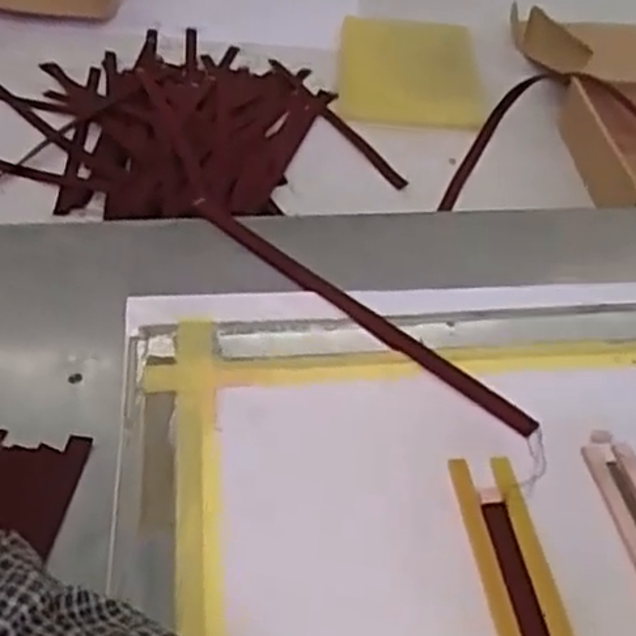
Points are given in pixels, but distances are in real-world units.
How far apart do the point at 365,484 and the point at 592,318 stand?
23.3 centimetres

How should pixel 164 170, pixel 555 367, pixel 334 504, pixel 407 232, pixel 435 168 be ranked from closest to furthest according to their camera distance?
pixel 334 504, pixel 555 367, pixel 407 232, pixel 164 170, pixel 435 168

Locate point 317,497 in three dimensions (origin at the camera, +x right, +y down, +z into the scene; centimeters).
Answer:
(0.0, 11.3, 55.9)

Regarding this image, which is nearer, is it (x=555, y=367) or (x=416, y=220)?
(x=555, y=367)

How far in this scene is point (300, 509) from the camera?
55.7cm

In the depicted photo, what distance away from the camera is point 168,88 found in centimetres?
107.0

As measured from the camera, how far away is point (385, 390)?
592 mm

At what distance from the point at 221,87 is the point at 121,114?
0.17m

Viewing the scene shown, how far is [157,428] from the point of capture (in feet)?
1.89

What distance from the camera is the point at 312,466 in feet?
1.85

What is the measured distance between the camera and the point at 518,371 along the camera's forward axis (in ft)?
2.04

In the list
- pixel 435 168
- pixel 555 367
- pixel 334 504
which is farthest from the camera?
pixel 435 168

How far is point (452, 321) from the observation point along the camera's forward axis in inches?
25.38

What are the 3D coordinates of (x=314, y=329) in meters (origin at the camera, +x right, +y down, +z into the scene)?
(-0.002, 0.008, 0.632)

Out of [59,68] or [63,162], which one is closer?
[63,162]

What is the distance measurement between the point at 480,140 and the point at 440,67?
0.710 feet

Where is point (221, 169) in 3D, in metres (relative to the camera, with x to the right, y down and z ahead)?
(-0.102, -0.158, 0.910)

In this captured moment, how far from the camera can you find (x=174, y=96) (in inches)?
41.48

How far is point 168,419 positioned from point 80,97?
63.4 cm

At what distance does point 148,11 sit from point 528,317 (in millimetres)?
1072

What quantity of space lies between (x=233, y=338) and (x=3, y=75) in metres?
0.69

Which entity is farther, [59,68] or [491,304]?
[59,68]

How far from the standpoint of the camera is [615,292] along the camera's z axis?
27.04 inches
